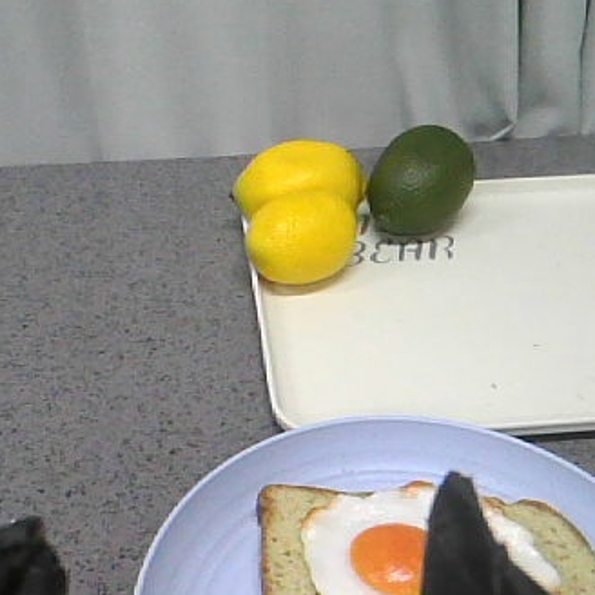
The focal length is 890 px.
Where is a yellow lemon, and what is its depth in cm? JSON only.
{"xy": [300, 236], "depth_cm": 54.0}
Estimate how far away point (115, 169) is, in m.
0.71
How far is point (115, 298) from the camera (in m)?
0.57
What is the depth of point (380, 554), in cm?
35.8
